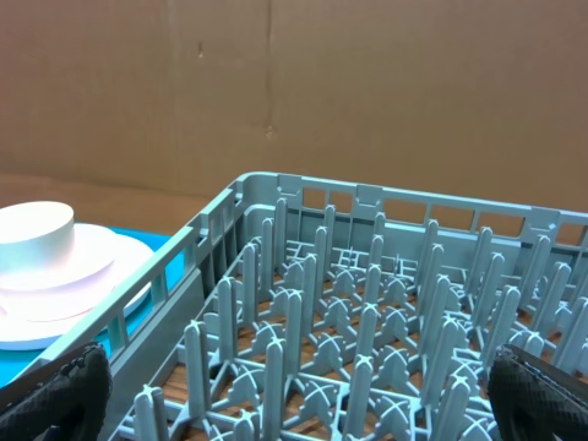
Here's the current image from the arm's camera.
[INFO] front-most of the spot at (x=147, y=81), the spot at (x=347, y=268): The spot at (x=347, y=268)
[INFO] the spot at (x=434, y=409) camera depth: 10.8 in
[INFO] sensor-to-spot at (x=560, y=218) distance: 15.8 in
